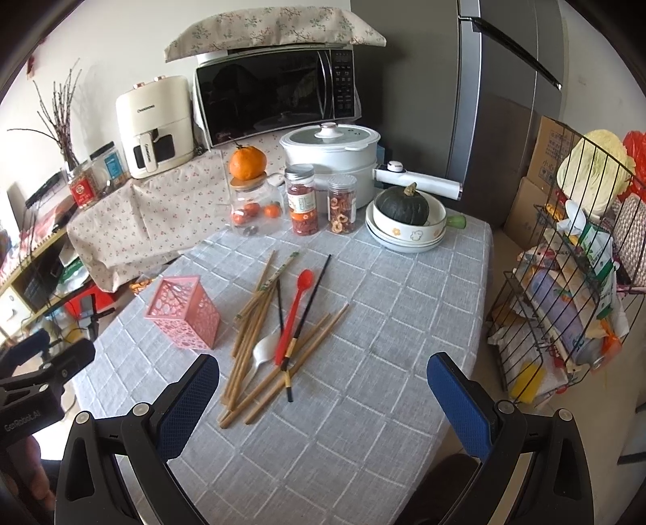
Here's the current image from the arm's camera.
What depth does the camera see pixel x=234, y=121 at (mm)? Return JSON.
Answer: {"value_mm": 524}
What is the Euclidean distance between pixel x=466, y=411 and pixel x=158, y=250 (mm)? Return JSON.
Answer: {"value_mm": 833}
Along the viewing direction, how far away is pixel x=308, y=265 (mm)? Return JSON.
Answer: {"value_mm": 466}
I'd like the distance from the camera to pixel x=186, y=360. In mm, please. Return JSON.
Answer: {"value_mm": 341}
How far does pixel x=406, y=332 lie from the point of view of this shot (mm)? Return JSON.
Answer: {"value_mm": 361}
